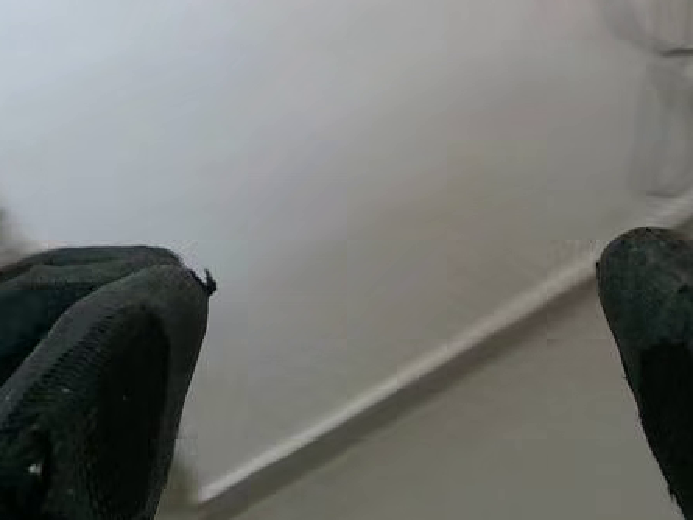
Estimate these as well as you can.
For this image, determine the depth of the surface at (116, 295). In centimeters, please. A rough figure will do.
8 cm.
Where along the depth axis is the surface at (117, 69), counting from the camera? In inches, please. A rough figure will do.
30 in.
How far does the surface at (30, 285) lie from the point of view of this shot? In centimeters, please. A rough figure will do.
13 cm.
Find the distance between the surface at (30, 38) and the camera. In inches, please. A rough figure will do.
29 in.
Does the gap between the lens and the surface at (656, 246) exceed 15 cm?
Nope.
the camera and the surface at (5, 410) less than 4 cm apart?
Nope.
